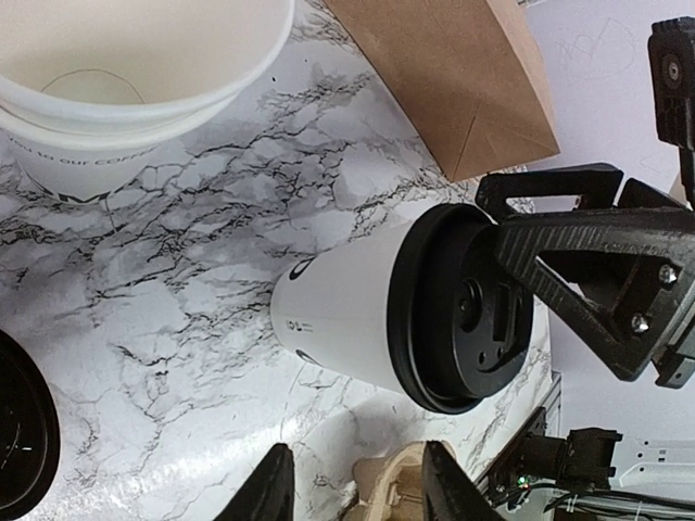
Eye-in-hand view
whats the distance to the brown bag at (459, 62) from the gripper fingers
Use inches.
~11.4 inches
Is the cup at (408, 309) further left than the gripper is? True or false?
false
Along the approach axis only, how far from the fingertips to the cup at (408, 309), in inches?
~1.6 inches
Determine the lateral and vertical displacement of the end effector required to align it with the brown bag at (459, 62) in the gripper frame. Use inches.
3.3 inches to the right, 5.2 inches up
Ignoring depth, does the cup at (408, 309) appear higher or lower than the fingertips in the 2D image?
higher
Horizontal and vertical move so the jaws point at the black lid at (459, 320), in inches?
1.4 inches to the right, 0.8 inches up
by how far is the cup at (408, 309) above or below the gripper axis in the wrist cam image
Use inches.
1.0 inches up
